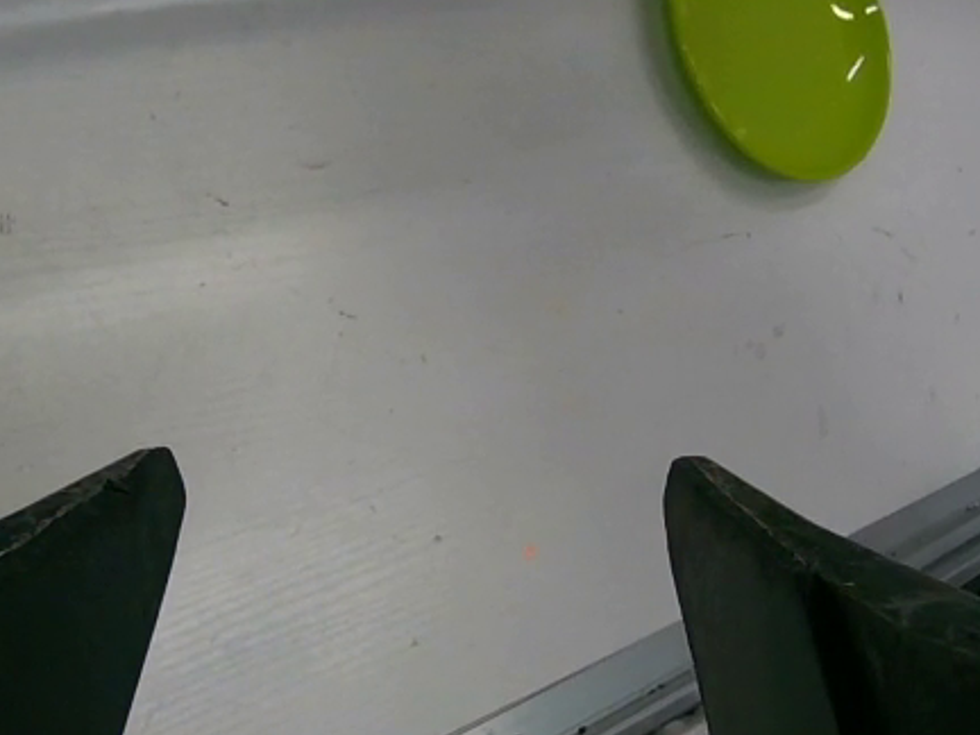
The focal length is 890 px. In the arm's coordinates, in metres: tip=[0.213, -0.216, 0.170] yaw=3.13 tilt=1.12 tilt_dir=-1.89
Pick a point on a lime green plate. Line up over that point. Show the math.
Lime green plate: pixel (776, 23)
Spot straight below the gripper: (175, 489)
Error right in the image ≈ 0.272 m
Error up in the image ≈ 0.229 m
Image right, in the arm's axes = (cos(yaw), sin(yaw)) = (cos(3.13), sin(3.13)) = (-1.000, 0.012)
Image up, in the arm's axes = (-sin(yaw), cos(yaw)) = (-0.012, -1.000)
Move = error right * image right + error up * image up = 0.272 * (-1.000, 0.012) + 0.229 * (-0.012, -1.000) = (-0.275, -0.226) m
New position = tip + move = (0.213, -0.216) + (-0.275, -0.226) = (-0.062, -0.442) m
Length of the move = sqrt((-0.275)^2 + (-0.226)^2) = 0.356 m
Lined up already (within 0.02 m)? 0.356 >= 0.02, so no
